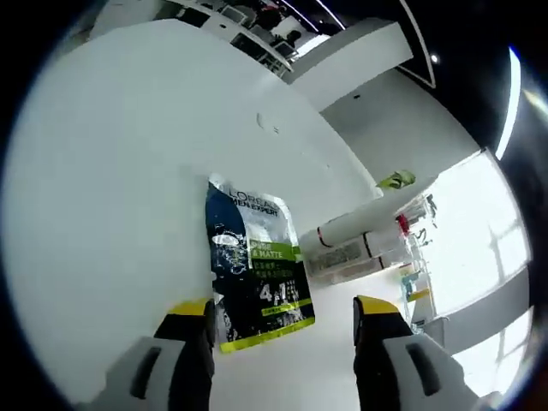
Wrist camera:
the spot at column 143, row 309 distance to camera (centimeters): 7.8
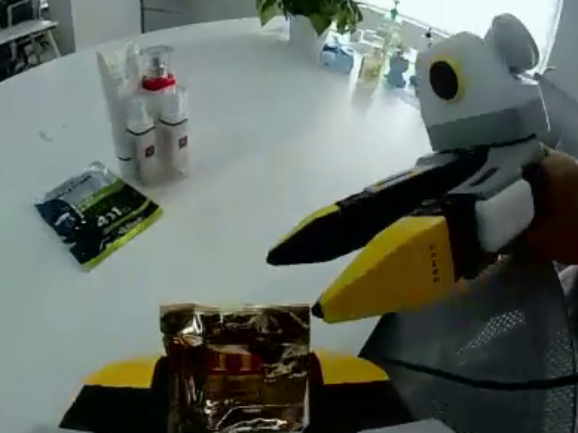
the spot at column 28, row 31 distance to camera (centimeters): 133.7
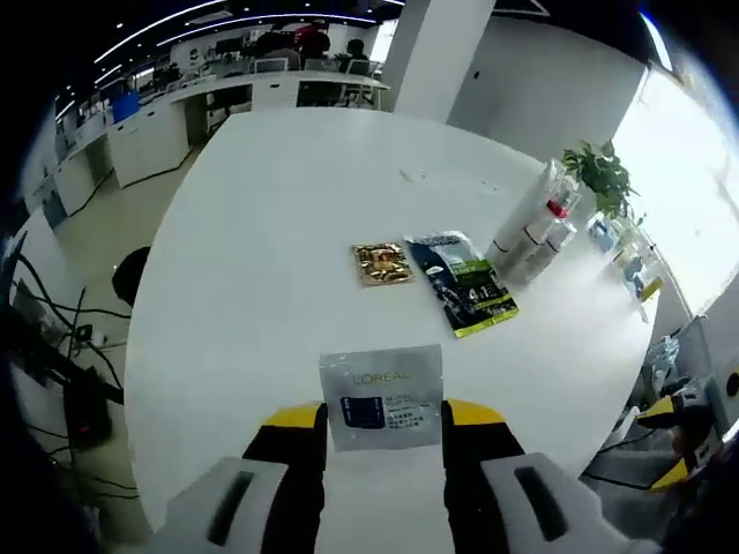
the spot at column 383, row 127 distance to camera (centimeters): 62.4
